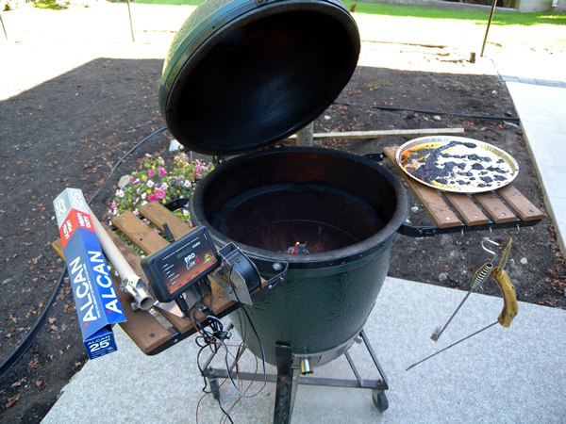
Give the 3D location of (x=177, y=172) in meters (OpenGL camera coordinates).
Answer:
(-0.79, 0.29, -2.87)

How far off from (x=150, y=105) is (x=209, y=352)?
414cm

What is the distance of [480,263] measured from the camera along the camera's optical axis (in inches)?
120

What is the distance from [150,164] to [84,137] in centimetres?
204

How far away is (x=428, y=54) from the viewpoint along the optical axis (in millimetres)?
7098

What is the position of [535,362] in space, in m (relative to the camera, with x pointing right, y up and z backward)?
(1.43, -0.85, -2.18)

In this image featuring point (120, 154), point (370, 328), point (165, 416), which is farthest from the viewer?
point (120, 154)

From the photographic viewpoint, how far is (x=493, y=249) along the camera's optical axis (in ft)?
10.1

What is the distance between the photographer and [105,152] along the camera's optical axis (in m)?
4.41

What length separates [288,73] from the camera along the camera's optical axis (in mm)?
1794

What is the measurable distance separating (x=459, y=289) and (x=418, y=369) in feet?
3.00

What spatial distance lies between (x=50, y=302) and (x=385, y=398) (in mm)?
2280

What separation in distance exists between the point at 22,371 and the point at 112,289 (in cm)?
197

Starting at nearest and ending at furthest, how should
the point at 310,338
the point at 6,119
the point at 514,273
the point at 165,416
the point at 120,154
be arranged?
the point at 310,338, the point at 165,416, the point at 514,273, the point at 120,154, the point at 6,119

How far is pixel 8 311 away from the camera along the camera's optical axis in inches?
108

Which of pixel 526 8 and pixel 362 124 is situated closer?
pixel 362 124

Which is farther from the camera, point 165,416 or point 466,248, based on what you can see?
point 466,248

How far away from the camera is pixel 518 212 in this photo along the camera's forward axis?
4.91 ft

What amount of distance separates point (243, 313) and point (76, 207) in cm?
77

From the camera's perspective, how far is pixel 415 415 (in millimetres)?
1956

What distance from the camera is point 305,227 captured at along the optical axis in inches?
85.9

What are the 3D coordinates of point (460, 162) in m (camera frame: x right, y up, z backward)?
(0.83, 0.23, -1.80)

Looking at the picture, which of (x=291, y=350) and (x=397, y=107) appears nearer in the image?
(x=291, y=350)
